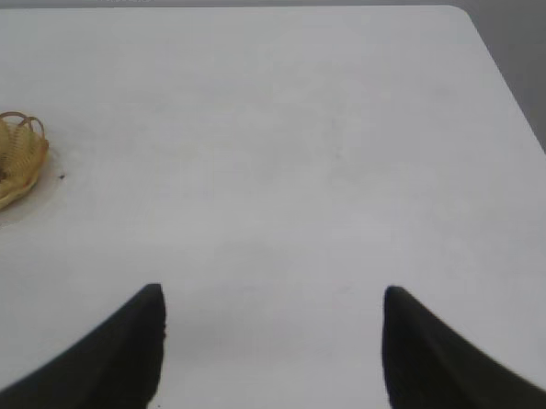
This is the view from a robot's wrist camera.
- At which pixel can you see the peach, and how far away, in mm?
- Not in this picture.
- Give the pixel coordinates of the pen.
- No pen in this image.
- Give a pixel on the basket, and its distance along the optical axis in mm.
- (21,159), 445 millimeters
